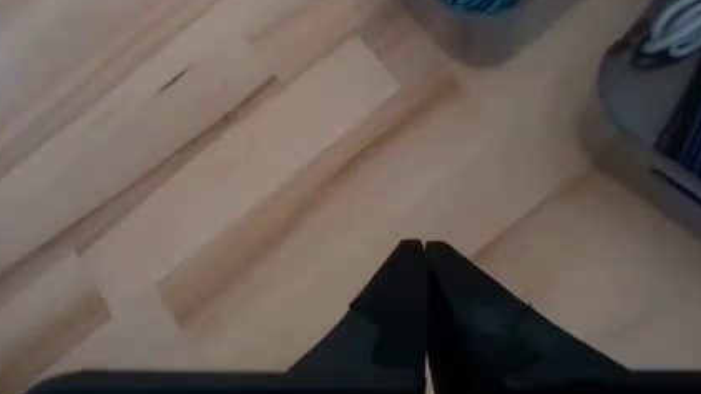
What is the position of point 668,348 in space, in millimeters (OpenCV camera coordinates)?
(154, 73, 254)

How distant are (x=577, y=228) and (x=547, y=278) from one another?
30mm

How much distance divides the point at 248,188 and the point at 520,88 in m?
0.159

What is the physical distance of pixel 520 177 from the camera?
276 millimetres

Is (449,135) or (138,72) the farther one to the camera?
(138,72)

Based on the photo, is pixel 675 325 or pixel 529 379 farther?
pixel 675 325

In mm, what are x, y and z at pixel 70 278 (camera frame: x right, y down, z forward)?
(-163, 47, 323)

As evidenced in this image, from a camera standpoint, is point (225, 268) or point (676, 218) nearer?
point (676, 218)

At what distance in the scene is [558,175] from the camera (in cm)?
27.2

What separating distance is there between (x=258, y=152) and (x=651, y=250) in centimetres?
21.4

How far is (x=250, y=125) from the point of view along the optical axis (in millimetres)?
310

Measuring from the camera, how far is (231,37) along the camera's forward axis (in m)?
0.319

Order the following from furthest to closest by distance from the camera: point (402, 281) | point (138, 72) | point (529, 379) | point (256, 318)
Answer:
point (138, 72)
point (256, 318)
point (402, 281)
point (529, 379)

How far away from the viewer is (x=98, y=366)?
313 millimetres

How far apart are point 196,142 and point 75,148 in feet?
0.259

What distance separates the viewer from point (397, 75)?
296 mm

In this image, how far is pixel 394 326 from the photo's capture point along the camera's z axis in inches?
2.74

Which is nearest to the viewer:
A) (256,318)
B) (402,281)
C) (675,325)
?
(402,281)

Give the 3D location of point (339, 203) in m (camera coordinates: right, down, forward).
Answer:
(-0.006, 0.003, 0.294)

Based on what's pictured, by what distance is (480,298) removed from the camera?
0.255ft

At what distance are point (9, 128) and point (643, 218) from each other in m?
0.373

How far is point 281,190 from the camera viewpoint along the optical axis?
0.302 metres

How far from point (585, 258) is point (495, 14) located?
13.3 cm
